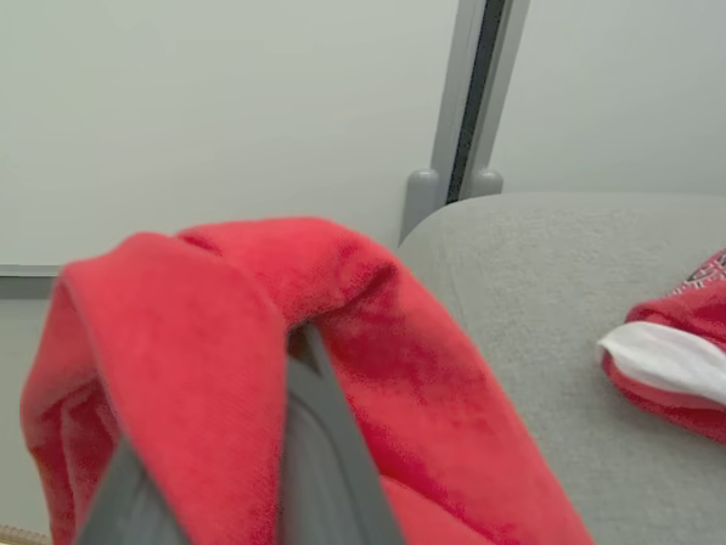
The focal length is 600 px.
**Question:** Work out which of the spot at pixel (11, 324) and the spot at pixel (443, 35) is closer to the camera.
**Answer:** spot at pixel (443, 35)

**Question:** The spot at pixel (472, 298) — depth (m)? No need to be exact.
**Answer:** 0.41

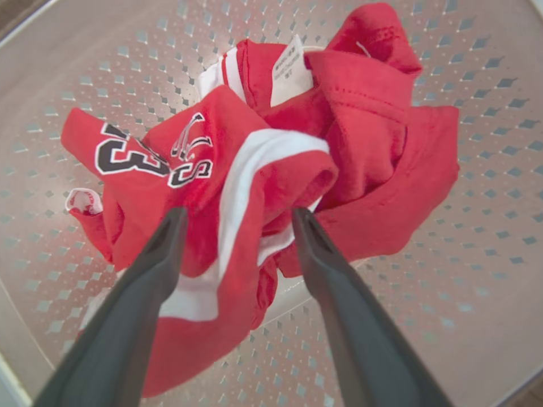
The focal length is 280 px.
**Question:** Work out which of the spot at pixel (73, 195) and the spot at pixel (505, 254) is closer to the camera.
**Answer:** spot at pixel (505, 254)

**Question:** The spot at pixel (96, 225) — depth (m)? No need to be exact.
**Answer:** 0.17

